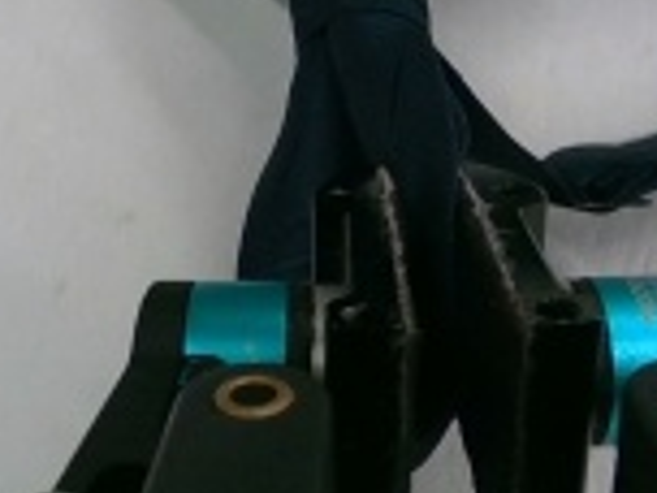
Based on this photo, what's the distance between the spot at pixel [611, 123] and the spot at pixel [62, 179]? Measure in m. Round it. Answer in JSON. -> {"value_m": 0.09}
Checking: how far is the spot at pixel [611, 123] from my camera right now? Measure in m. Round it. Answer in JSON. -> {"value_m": 0.14}
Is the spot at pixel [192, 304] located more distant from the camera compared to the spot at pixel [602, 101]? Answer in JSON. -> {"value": false}
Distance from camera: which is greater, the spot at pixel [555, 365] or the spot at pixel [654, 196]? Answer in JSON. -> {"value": "spot at pixel [654, 196]"}
